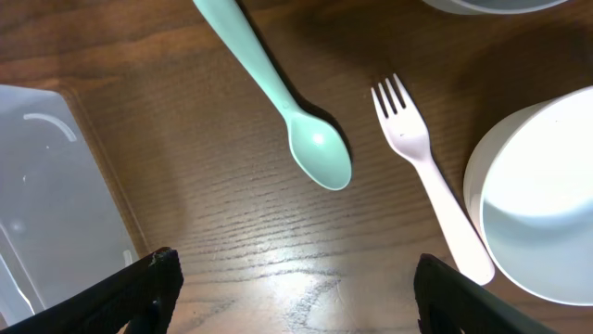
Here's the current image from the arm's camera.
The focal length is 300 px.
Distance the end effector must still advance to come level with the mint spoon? 11.2 cm
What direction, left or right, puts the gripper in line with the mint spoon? Right
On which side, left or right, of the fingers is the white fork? Right
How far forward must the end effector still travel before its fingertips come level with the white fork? 11.6 cm
